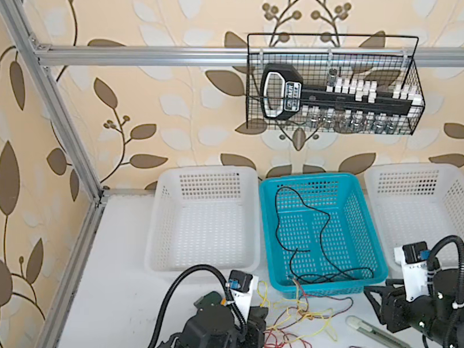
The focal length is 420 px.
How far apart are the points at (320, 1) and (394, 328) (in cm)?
65.6
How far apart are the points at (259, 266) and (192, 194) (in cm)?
35.3
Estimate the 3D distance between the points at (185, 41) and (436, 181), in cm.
73.8
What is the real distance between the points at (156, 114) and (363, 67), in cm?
51.1
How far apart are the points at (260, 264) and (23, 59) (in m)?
0.681
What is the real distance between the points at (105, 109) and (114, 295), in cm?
46.3
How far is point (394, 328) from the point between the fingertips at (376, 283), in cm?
11.0
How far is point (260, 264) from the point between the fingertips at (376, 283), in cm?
27.2
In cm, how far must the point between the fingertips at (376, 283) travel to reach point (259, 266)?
27.6
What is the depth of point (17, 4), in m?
0.858
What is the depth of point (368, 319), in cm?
96.3
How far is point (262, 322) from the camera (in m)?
0.701
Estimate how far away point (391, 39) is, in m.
0.915
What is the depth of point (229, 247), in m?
1.107
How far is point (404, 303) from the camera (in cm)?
68.1
